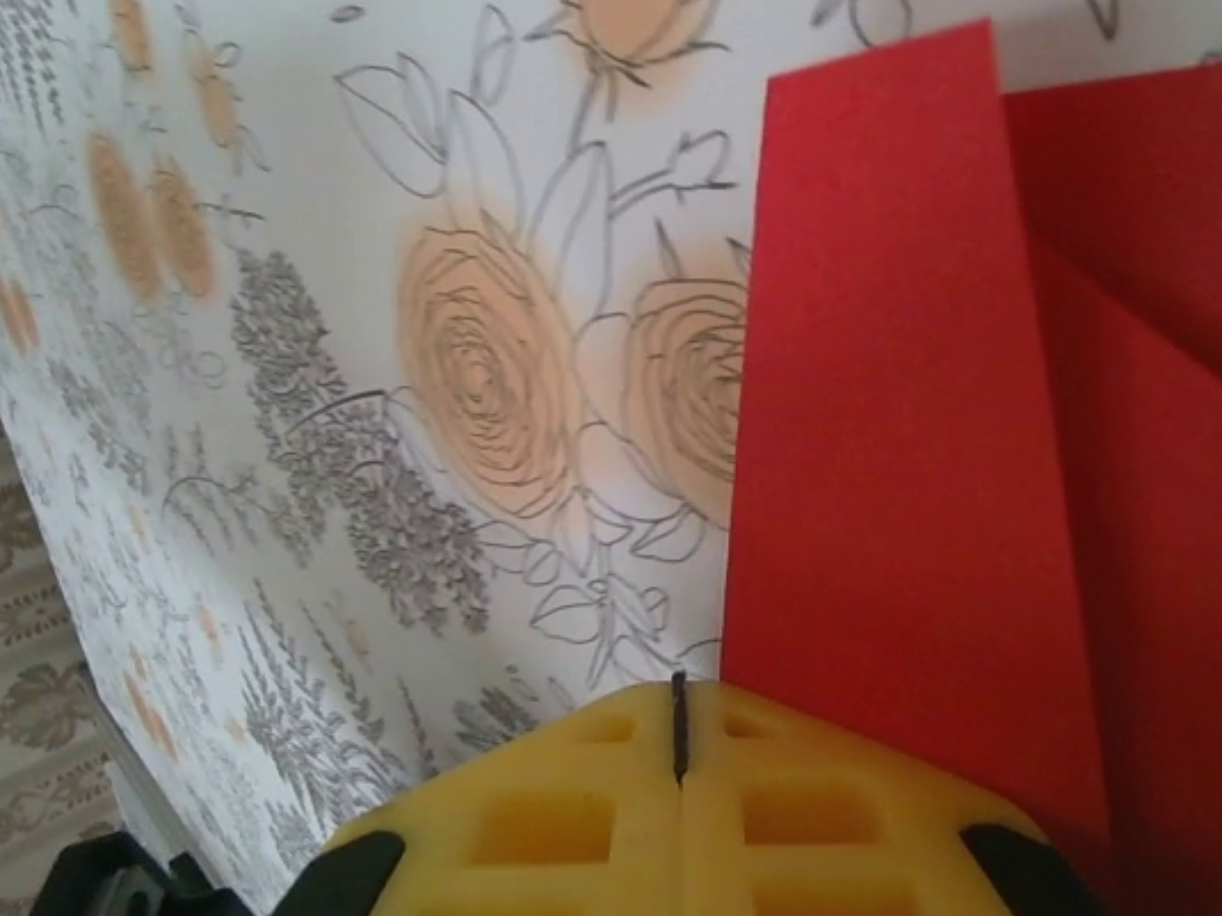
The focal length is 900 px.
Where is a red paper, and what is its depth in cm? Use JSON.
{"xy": [903, 601], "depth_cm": 7.2}
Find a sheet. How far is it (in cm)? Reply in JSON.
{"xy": [346, 151], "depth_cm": 12.3}
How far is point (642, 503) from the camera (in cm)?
9.9
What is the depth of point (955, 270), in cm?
6.2
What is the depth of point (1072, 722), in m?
0.065
